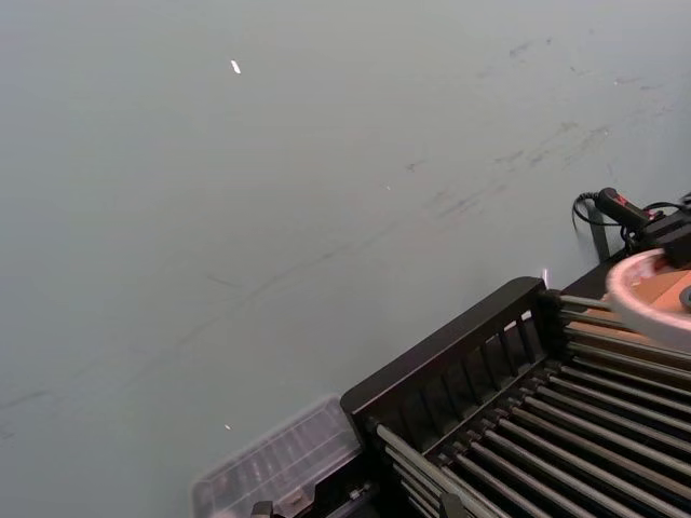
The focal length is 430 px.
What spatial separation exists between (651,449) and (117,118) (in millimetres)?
468

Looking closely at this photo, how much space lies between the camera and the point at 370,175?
1.424 ft

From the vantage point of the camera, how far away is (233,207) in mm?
391

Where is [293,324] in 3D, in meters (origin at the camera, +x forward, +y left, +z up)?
(0.432, 0.056, -0.065)

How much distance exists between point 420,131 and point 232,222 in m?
0.22

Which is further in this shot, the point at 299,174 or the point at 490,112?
the point at 490,112

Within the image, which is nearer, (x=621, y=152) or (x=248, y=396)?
(x=248, y=396)

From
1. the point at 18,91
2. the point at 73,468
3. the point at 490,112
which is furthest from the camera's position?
the point at 490,112

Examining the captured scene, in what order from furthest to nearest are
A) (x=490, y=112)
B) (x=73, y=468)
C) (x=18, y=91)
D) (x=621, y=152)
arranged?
(x=621, y=152)
(x=490, y=112)
(x=73, y=468)
(x=18, y=91)

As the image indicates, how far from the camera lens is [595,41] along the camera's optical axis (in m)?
0.55

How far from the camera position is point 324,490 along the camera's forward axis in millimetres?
357

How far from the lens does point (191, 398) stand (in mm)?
413

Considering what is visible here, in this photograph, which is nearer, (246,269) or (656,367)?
(656,367)

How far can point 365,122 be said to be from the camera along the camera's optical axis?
1.370 ft

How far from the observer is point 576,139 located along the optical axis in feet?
1.85

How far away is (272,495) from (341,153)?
1.031ft

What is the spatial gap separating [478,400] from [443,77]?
13.06 inches

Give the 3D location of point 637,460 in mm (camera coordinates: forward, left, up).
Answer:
(296, -201, -141)

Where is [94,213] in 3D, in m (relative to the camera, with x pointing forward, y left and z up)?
(0.356, 0.213, 0.039)

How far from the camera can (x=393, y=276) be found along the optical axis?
0.47m

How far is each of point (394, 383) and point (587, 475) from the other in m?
0.15

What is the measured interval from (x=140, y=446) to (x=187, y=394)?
0.220ft

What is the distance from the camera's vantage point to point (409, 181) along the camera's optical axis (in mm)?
456
